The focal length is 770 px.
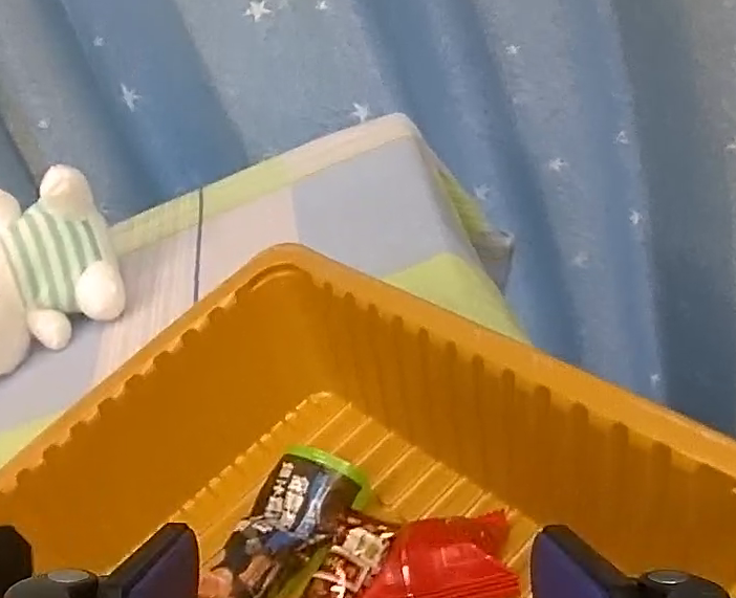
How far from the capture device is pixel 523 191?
0.818 m

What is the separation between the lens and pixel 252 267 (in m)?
0.364

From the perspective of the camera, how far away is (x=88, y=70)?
2.209 feet

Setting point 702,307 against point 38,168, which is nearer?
point 38,168

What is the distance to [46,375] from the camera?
19.55 inches

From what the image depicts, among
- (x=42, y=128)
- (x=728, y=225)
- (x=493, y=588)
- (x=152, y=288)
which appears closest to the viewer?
(x=493, y=588)

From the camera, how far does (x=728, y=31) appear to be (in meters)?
0.622

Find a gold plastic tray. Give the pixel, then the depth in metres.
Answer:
(670, 445), 0.208 metres

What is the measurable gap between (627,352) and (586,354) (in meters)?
0.059

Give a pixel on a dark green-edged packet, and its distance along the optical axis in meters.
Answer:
(261, 558), 0.284 meters

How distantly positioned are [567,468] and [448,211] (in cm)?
27.4

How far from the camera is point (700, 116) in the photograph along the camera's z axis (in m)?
0.699

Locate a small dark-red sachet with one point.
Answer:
(352, 565)

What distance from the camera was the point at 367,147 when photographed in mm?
593

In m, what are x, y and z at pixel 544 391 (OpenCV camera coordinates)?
(0.056, 0.029, 0.246)

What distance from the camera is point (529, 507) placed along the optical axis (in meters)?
0.279

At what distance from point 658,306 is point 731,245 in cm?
17.3

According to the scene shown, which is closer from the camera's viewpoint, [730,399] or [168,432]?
[168,432]

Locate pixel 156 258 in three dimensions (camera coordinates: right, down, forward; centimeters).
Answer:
(-15.6, -3.1, 57.0)

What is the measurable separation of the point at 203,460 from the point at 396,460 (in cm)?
9.2
